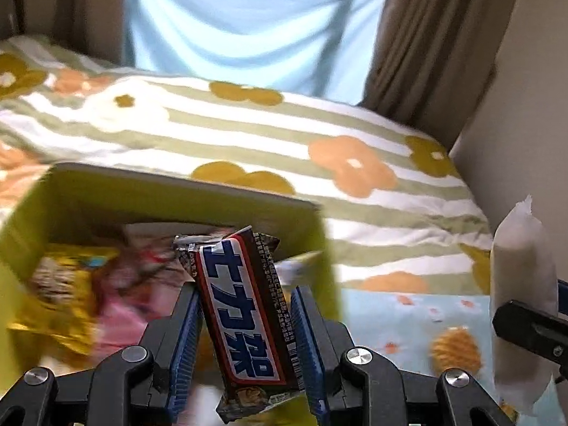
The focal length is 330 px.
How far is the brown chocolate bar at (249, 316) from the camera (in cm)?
12.2
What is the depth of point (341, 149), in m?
1.12
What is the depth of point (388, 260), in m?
0.80
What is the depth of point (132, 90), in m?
1.11
